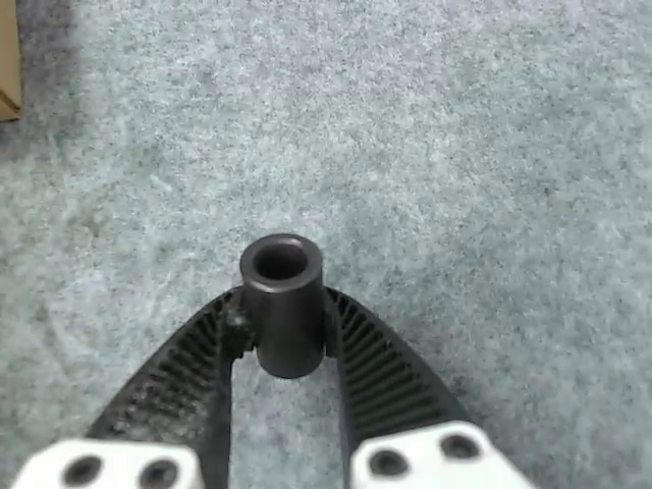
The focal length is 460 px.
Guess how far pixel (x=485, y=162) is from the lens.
Approx. 0.165 m

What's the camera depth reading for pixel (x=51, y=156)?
Approx. 0.166 m

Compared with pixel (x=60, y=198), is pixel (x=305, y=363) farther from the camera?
No

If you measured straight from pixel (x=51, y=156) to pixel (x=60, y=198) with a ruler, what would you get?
Approx. 0.017 m

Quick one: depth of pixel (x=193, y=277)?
Approx. 0.152 m

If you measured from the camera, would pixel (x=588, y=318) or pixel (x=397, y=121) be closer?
Pixel (x=588, y=318)

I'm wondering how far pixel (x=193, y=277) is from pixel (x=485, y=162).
Approx. 0.109 m

